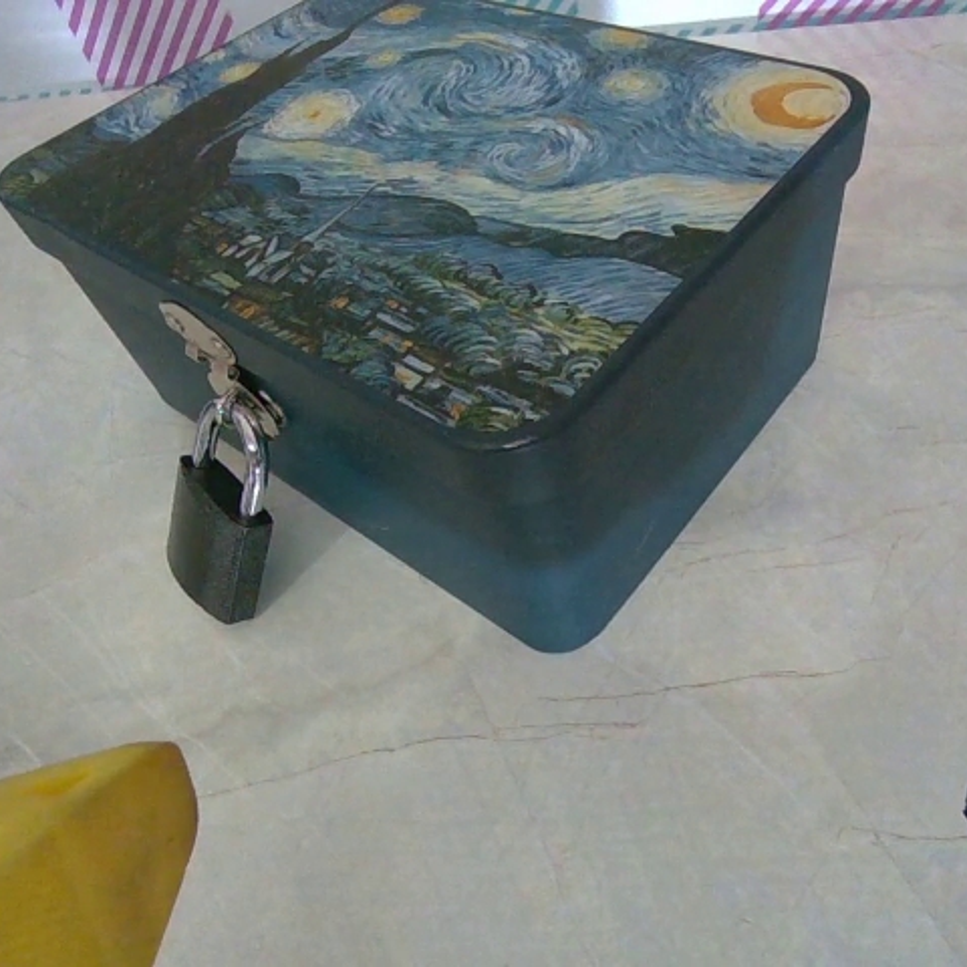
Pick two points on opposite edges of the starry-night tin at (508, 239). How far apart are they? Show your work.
Actual size ≈ 18.1 cm
Opposite edges: (222, 48), (767, 413)
Size in pixels = √((767 − 222)² + (413 − 48)²) = 656 px
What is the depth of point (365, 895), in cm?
15.0
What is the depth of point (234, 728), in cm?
17.5
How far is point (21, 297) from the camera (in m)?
0.292
